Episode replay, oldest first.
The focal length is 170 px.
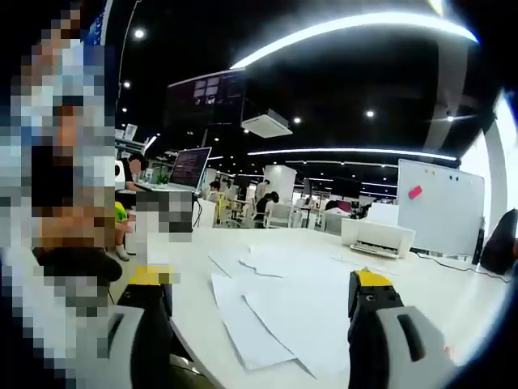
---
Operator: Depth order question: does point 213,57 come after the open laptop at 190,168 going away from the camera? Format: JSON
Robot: {"answer": true}
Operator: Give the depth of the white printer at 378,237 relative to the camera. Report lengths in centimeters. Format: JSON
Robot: {"answer_cm": 71}
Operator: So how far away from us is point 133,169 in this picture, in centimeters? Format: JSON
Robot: {"answer_cm": 156}
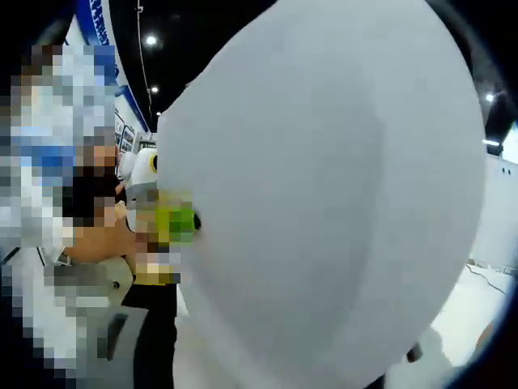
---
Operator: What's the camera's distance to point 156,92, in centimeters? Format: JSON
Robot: {"answer_cm": 278}
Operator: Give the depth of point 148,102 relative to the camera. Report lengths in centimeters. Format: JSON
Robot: {"answer_cm": 310}
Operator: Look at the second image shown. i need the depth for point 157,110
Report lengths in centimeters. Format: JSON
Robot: {"answer_cm": 357}
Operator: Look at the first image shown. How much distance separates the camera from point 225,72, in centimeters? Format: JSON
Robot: {"answer_cm": 75}
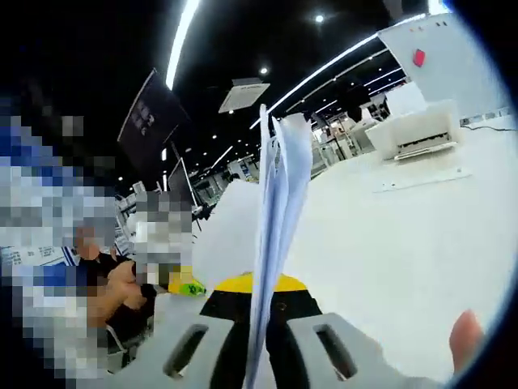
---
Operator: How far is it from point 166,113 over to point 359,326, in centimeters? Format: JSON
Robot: {"answer_cm": 89}
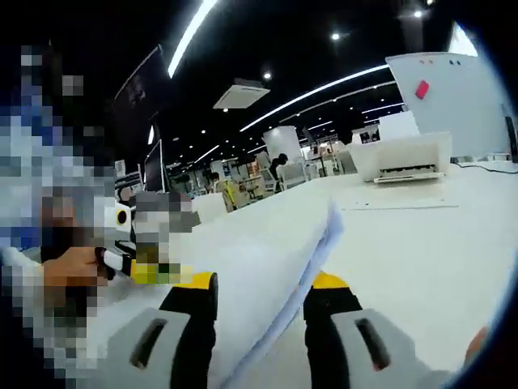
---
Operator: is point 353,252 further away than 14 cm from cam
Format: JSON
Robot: {"answer": true}
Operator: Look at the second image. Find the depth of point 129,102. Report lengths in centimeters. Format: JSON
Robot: {"answer_cm": 223}
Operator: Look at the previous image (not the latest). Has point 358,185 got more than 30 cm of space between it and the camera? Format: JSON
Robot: {"answer": true}
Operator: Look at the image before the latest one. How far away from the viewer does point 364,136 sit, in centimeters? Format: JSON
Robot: {"answer_cm": 189}
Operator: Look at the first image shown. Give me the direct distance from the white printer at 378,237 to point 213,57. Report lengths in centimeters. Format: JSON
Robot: {"answer_cm": 293}
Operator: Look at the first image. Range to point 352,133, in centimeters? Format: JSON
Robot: {"answer_cm": 353}
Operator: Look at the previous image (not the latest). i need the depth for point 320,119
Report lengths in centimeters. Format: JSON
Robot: {"answer_cm": 328}
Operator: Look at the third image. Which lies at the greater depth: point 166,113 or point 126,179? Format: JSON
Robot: {"answer": "point 126,179"}
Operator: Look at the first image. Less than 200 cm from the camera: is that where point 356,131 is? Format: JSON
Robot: {"answer": false}
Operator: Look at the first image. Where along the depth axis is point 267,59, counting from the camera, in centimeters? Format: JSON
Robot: {"answer_cm": 196}
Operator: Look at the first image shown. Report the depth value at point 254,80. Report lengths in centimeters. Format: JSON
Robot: {"answer_cm": 247}
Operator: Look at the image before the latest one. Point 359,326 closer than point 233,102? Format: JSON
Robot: {"answer": true}
